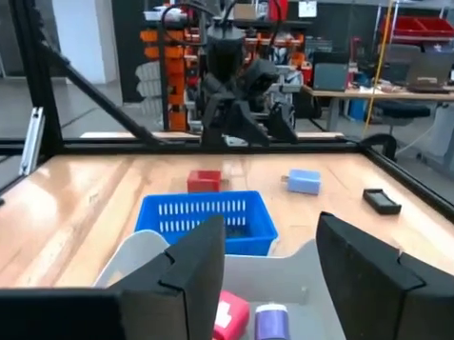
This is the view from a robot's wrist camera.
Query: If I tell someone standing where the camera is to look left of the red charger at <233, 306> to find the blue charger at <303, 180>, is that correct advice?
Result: no
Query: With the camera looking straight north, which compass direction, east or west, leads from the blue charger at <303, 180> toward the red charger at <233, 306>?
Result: west
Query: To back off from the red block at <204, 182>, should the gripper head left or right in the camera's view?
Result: right
